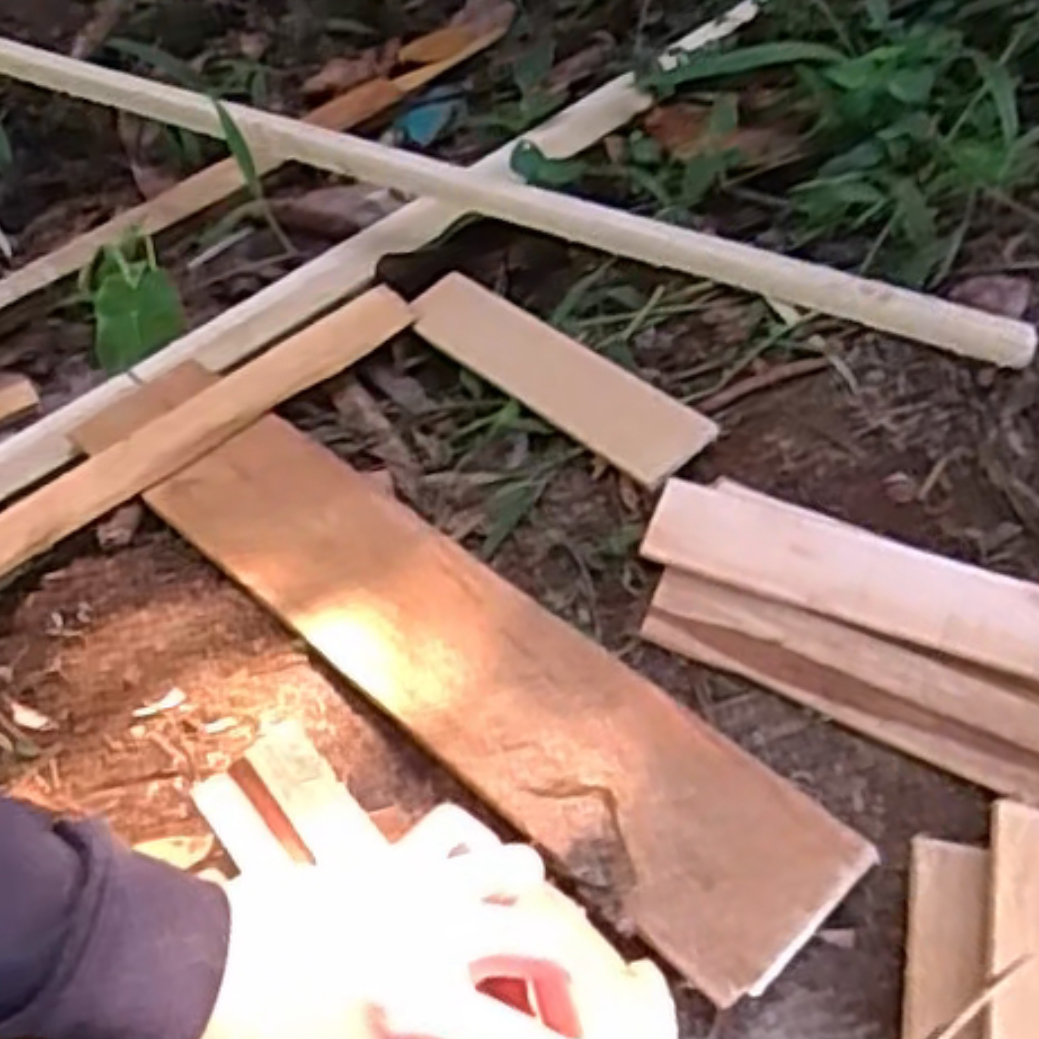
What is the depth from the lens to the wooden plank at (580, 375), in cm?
83.7
